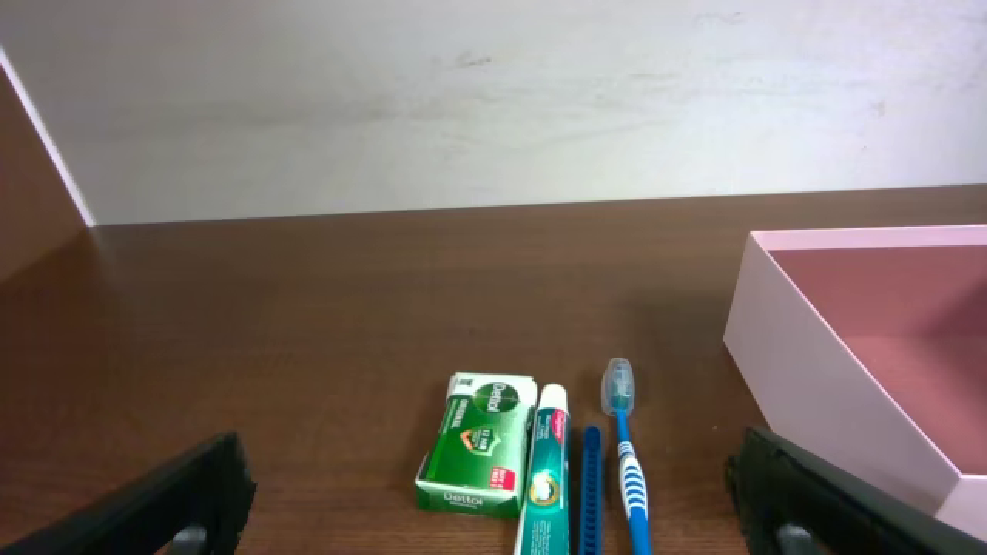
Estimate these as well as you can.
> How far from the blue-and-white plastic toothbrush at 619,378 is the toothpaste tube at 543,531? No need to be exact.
about 11 centimeters
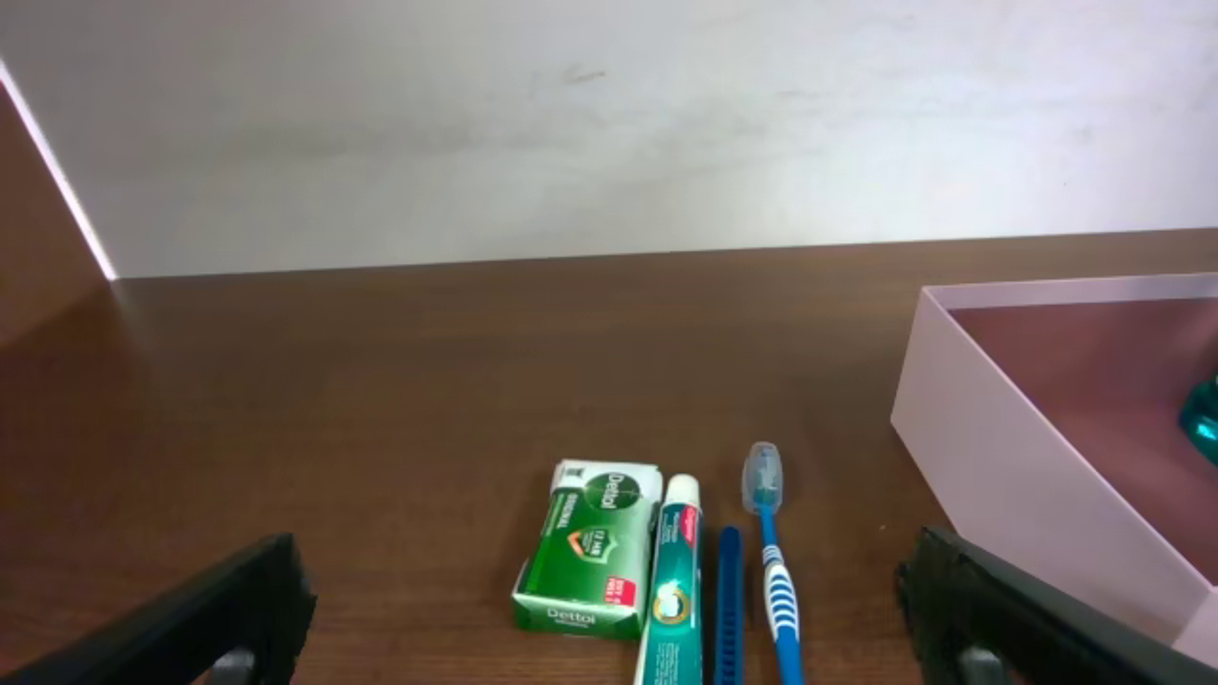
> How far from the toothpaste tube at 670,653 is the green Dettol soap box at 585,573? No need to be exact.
about 5 centimeters
